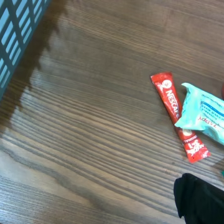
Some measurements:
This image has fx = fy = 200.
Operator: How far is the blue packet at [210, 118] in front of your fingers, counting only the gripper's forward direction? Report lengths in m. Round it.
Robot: Approx. 0.20 m.
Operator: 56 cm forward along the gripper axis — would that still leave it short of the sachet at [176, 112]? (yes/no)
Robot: no
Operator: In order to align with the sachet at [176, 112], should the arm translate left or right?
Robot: I'd say right.
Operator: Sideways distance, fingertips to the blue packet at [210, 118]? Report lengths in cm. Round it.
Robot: Looks like 19 cm right.
